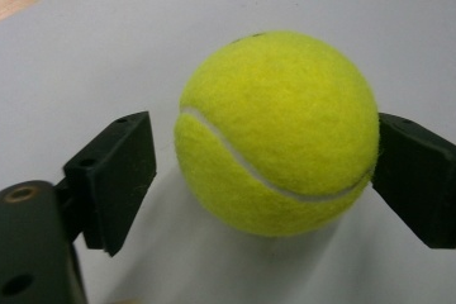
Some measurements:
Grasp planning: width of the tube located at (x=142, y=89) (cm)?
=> I can't tell, because I don't see any tube.
